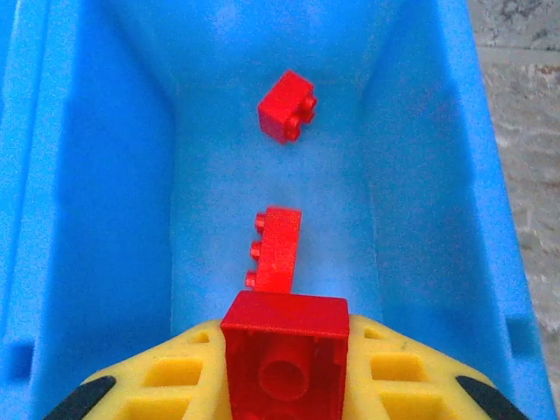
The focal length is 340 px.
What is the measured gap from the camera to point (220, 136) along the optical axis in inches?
8.99

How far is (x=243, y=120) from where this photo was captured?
231 millimetres

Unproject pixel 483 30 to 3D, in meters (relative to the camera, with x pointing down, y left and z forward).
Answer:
(-0.136, -0.152, 0.254)

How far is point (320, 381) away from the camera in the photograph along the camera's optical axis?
0.266 feet

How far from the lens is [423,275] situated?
14.3cm

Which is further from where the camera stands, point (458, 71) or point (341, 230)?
point (341, 230)

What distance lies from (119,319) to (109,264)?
0.024 metres

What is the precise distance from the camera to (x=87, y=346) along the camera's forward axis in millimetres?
119

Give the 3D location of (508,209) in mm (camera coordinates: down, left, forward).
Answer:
(0, -71, 105)

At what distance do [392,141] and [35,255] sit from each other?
15.8 centimetres

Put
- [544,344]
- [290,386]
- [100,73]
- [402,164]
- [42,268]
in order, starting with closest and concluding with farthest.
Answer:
1. [290,386]
2. [42,268]
3. [100,73]
4. [402,164]
5. [544,344]

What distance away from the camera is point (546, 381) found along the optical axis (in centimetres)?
9.3

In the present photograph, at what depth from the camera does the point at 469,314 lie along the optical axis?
0.358ft

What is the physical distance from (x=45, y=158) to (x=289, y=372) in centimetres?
9.9

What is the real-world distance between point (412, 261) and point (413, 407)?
4.02 inches

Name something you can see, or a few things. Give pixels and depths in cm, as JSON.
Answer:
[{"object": "red brick", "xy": [285, 354], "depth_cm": 7.6}]

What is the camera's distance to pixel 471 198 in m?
0.108

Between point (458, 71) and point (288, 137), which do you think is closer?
point (458, 71)
